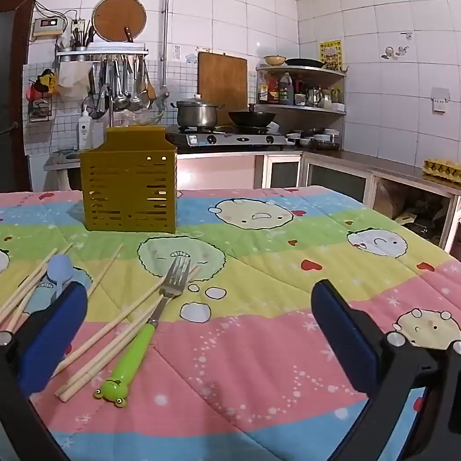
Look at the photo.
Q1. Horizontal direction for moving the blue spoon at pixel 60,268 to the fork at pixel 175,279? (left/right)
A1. right

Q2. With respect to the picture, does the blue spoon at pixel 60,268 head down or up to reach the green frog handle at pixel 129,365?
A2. down

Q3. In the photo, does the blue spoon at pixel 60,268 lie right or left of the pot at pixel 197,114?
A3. left

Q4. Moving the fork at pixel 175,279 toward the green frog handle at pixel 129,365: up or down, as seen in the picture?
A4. down

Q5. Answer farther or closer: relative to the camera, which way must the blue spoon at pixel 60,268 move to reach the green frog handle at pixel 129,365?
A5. closer

